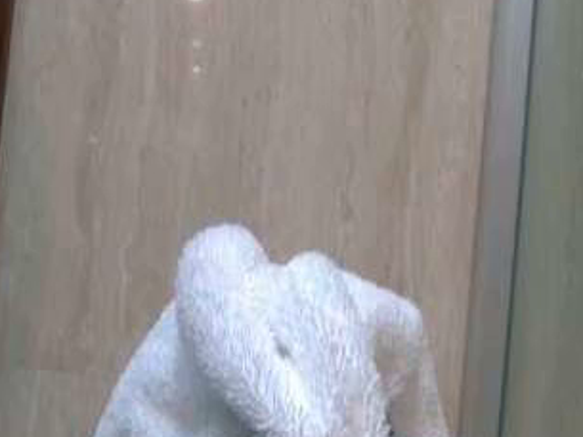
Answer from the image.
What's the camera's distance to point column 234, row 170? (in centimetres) 63.7 cm.
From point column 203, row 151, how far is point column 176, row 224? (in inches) 2.4 in.
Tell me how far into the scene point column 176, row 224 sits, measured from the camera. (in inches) 24.7 in.
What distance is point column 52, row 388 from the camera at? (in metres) 0.606 m.
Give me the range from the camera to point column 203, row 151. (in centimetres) 63.3 cm.
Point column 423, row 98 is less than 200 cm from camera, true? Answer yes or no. Yes.
